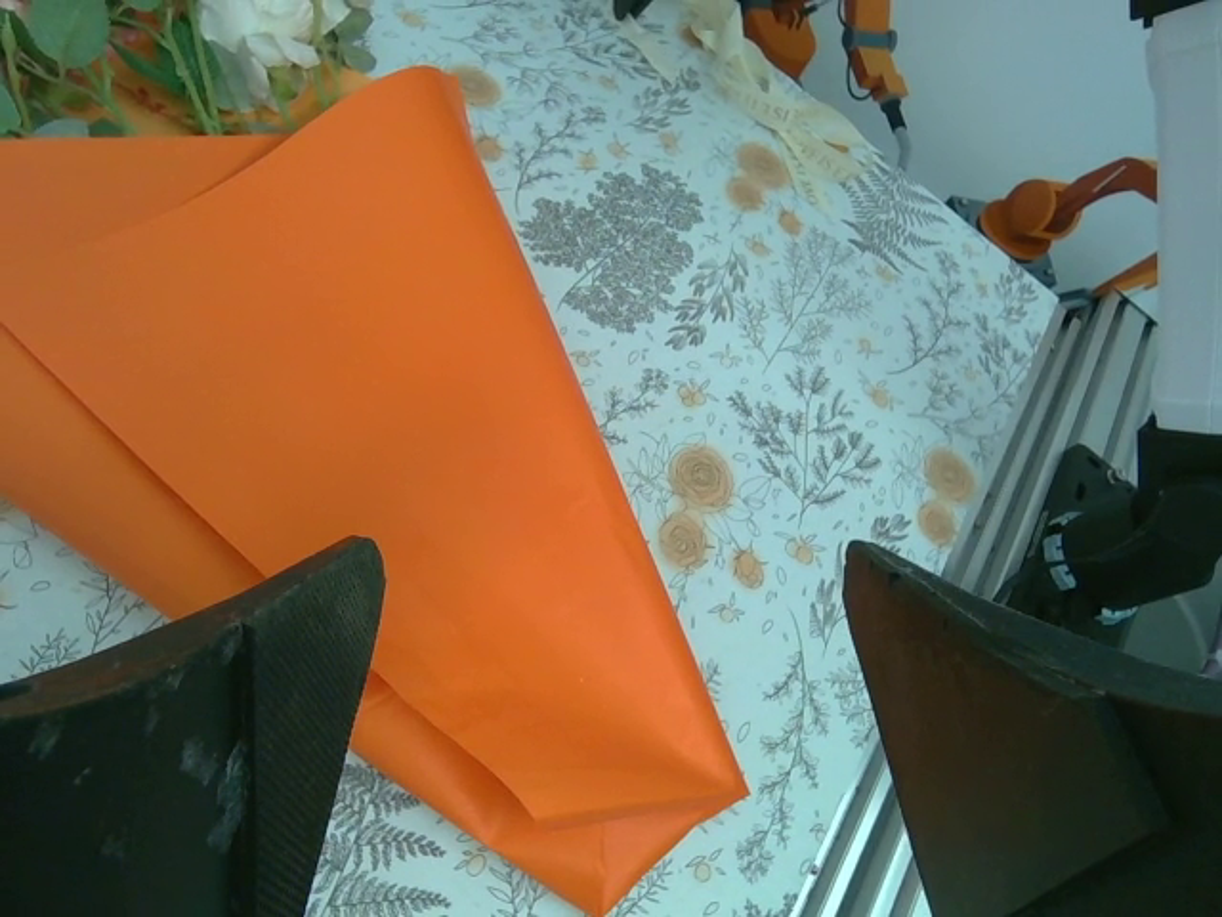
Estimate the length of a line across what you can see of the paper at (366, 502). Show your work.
Physical size ≈ 20.3 cm
Opposite edges: (141, 595), (589, 410)
Size in pixels = sqrt((589 - 141)^2 + (595 - 410)^2) = 485 px
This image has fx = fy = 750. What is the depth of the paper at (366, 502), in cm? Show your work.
Depth = focal length * physical size / size in pixels = 750 * 20.3 / 485 = 31.4 cm
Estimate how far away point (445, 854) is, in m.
0.293
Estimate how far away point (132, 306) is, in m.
0.300
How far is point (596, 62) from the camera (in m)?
0.550
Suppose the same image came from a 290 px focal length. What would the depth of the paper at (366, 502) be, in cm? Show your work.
Depth = focal length * physical size / size in pixels = 290 * 20.3 / 485 = 12.1 cm
